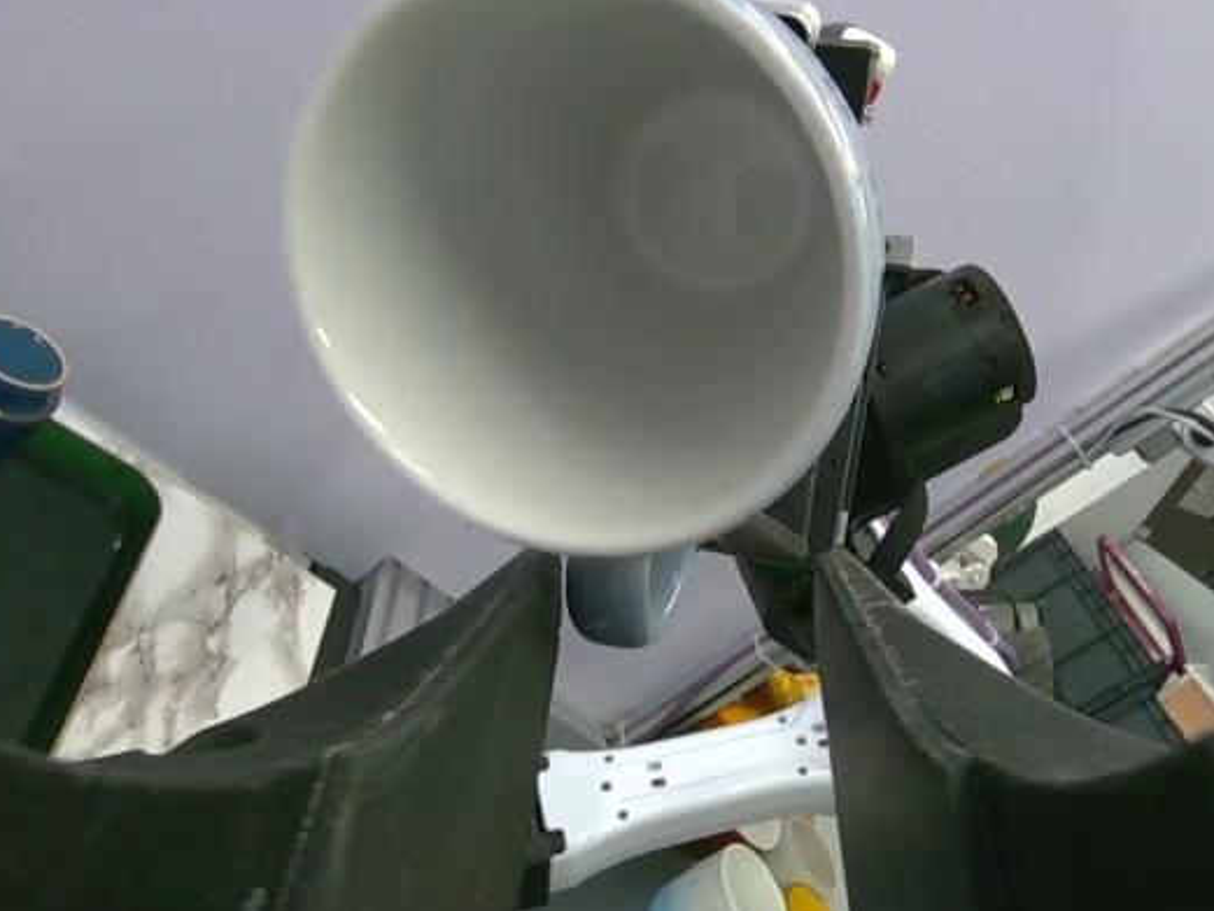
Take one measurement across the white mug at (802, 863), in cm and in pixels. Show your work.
Actual size ≈ 7.2 cm
Endpoints: (781, 831), (824, 895)
Apparent size = √((824 - 781)² + (895 - 831)²) = 77 px
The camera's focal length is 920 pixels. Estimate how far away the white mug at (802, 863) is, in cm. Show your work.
Depth = focal length · actual size / apparent size = 920 · 7.2 / 77 = 86.0 cm
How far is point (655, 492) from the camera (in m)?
0.115
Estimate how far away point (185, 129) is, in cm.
55.8
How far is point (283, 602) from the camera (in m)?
0.647
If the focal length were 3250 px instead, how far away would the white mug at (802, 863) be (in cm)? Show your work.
Depth = focal length · actual size / apparent size = 3250 · 7.2 / 77 = 303.9 cm
